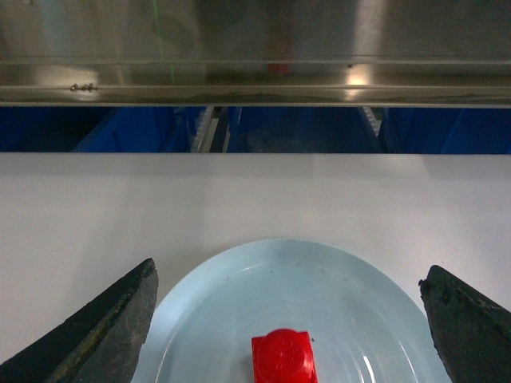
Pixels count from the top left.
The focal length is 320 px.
Find which of the light blue plate and the red single-stud block is closer to the robot's fingertips.
The red single-stud block is nearer.

